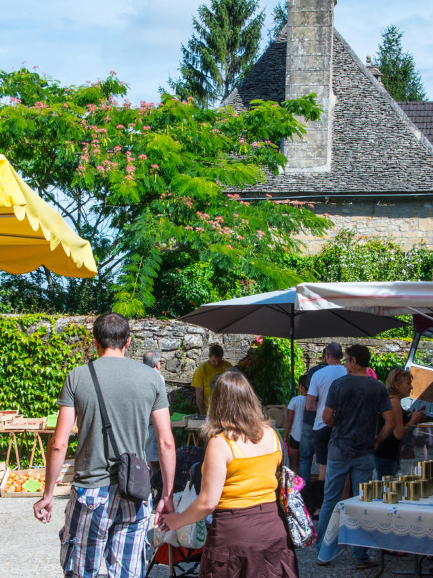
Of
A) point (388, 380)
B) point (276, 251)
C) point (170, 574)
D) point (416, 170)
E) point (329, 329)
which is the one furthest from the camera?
point (416, 170)

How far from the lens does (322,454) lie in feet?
19.8

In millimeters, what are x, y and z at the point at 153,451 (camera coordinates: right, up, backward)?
(-681, -1762, -6477)

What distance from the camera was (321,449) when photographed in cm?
602

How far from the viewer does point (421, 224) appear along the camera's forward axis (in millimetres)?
15820

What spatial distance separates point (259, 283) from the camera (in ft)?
36.4

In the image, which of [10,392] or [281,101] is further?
[281,101]

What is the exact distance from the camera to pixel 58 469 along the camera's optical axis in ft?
10.3

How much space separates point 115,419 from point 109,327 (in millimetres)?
502

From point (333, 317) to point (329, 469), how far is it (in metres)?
3.27

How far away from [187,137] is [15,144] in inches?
134

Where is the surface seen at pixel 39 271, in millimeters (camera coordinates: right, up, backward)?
(-3885, 394, -13078)

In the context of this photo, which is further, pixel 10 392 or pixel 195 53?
pixel 195 53

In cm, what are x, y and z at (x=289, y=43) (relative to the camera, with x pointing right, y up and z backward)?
(201, 677, -1644)

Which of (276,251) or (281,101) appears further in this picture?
(281,101)

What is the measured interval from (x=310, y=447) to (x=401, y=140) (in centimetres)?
1262

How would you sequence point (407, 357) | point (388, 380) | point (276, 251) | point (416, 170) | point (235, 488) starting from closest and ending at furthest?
point (235, 488), point (388, 380), point (407, 357), point (276, 251), point (416, 170)

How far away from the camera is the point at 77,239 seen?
406 cm

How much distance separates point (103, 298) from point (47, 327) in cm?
322

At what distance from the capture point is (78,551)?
9.80 ft

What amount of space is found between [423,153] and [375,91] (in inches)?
123

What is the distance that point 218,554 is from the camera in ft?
9.17

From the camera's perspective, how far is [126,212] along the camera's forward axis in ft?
39.4
